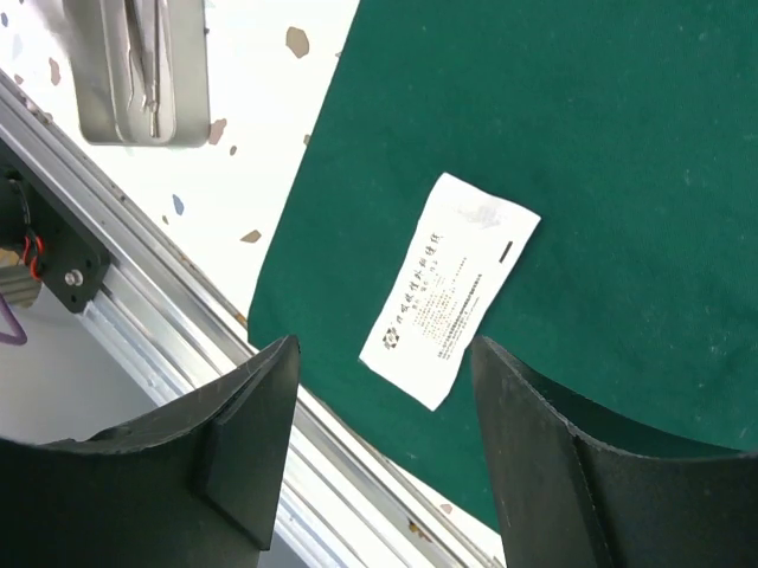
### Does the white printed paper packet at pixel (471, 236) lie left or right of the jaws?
right

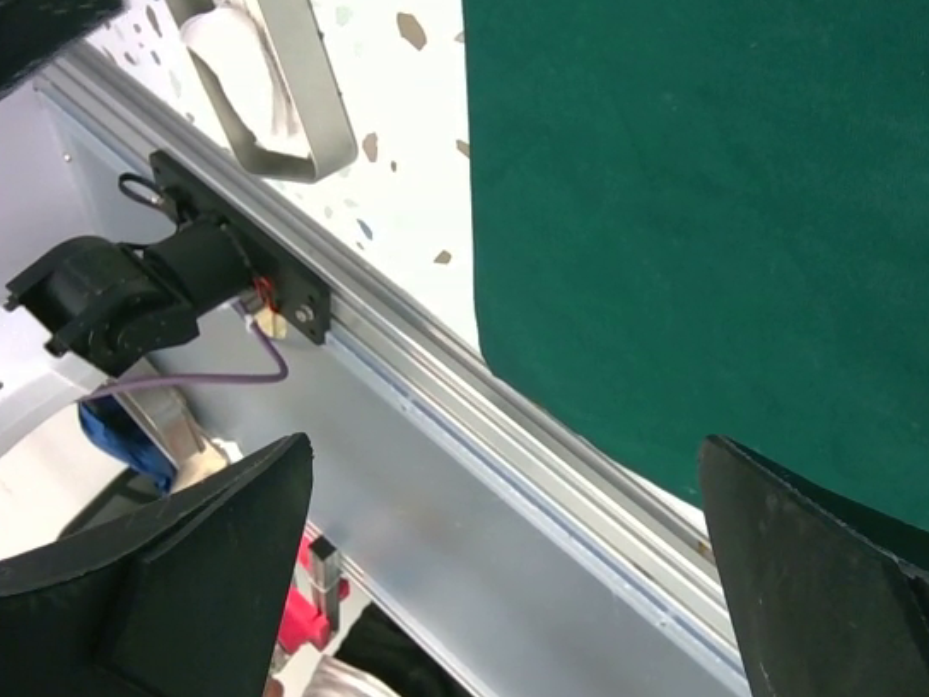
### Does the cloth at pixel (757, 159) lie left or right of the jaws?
right

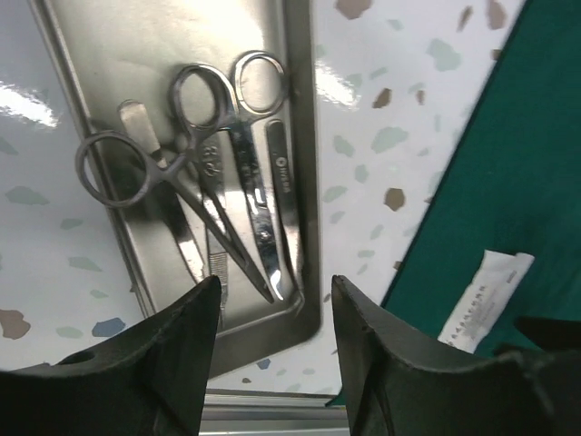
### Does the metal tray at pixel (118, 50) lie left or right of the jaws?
left

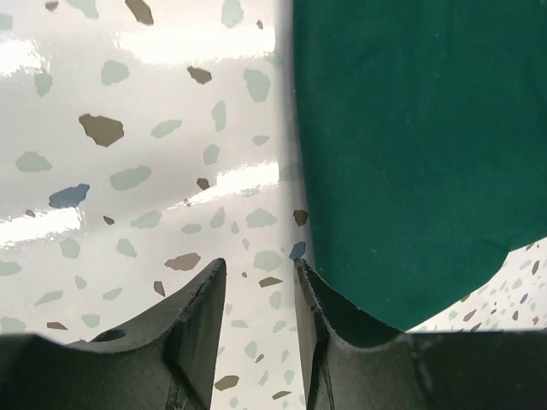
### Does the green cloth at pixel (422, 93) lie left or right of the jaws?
right

